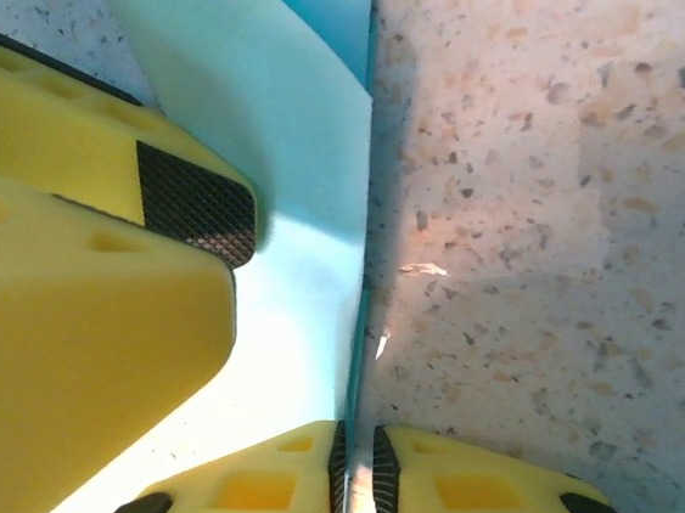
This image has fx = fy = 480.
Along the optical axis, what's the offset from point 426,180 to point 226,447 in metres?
The offset in depth of point 226,447 relative to point 426,180 is 0.041 meters.
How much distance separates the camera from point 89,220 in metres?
The depth of point 89,220 is 0.050 meters.
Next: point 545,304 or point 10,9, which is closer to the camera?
Measured from the camera, the closer of point 545,304 and point 10,9 is point 545,304.
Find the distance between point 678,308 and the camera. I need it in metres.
The distance from the camera to point 678,308 is 0.061 meters.
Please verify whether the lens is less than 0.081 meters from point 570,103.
yep
